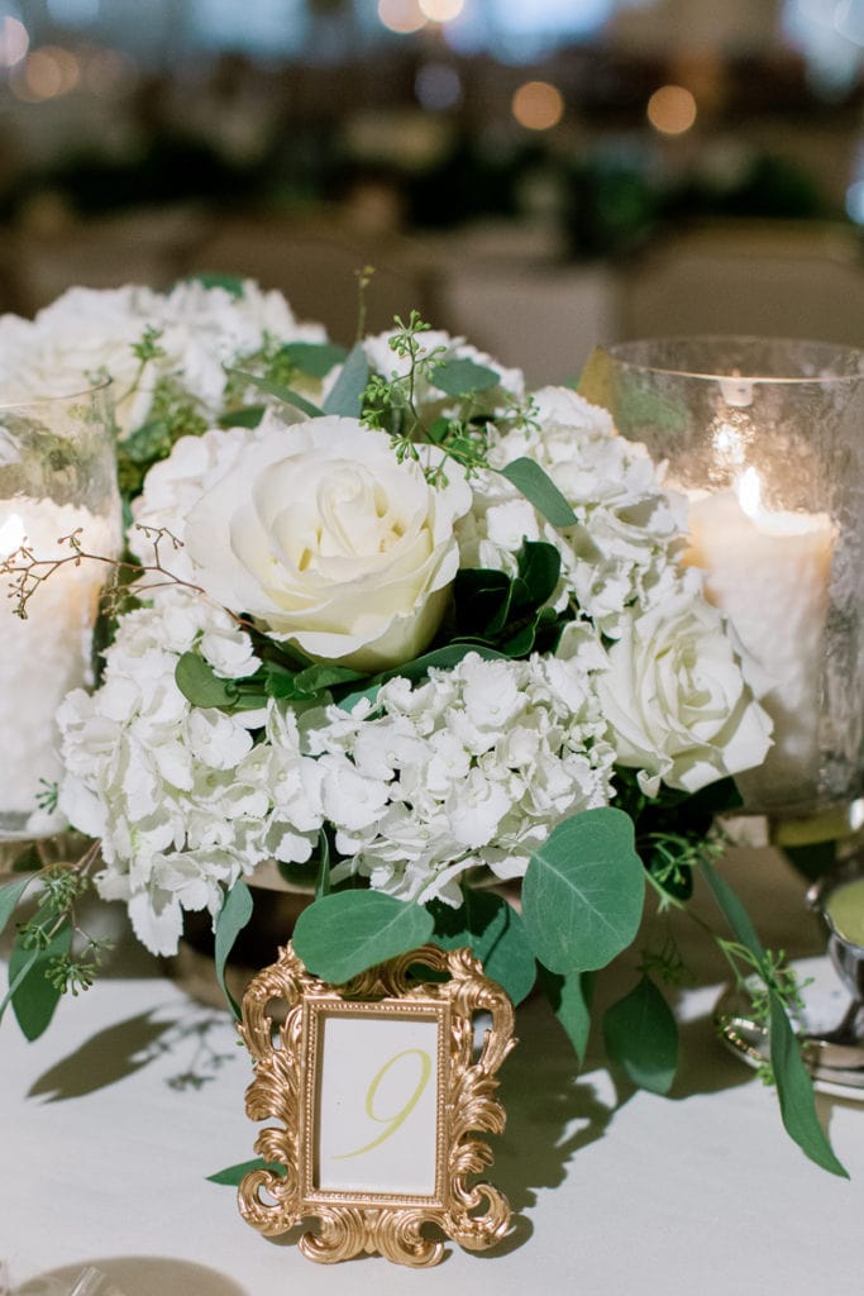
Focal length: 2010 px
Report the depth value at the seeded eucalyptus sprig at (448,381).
786 mm
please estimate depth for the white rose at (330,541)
675 mm
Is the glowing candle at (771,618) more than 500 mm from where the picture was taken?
Yes
